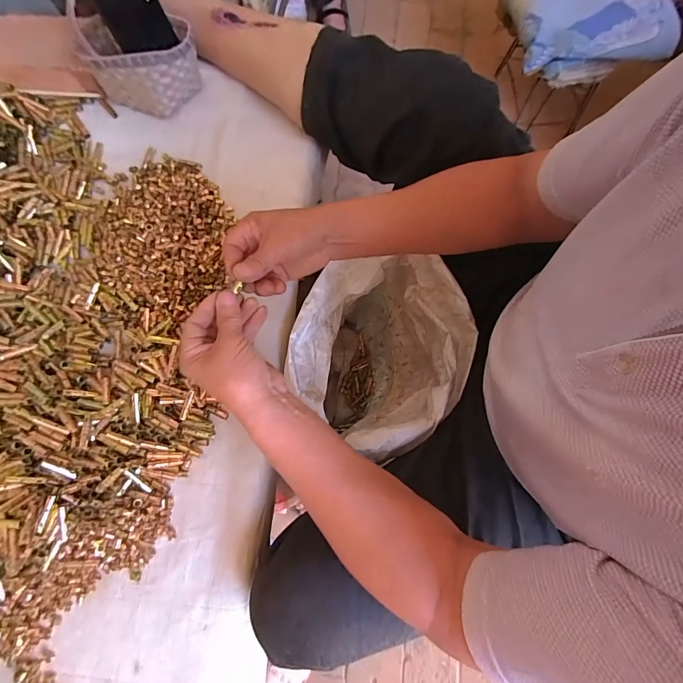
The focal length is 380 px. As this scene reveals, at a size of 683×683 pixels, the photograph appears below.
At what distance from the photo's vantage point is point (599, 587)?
21.6cm

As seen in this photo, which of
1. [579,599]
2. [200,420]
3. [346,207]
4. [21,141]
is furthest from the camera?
[21,141]

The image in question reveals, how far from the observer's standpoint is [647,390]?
22.2cm

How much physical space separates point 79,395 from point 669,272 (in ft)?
1.924

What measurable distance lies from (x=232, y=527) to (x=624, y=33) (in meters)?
1.346

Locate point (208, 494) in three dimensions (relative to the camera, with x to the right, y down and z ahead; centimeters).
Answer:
(-16.0, 18.3, 45.4)

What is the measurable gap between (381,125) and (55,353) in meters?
0.513

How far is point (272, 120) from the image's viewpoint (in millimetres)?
567

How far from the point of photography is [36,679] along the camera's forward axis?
16.32 inches

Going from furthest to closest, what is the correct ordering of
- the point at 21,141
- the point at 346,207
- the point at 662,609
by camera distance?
the point at 21,141 → the point at 346,207 → the point at 662,609

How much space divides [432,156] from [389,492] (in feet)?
1.314

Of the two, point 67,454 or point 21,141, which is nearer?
point 67,454

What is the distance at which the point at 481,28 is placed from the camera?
1461 millimetres

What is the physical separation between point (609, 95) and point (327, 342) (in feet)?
4.160

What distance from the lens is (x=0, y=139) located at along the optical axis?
547 millimetres

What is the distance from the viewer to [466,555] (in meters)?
0.315

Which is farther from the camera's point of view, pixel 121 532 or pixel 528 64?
pixel 528 64

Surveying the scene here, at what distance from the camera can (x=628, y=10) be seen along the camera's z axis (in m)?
0.927

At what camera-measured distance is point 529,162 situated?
1.328 feet

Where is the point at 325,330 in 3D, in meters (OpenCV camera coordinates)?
(-0.022, -0.015, 0.517)

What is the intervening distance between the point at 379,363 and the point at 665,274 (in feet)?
2.134

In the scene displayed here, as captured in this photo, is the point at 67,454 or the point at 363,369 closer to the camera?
the point at 67,454

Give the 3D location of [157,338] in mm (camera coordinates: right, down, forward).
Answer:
(-228, -4, 468)
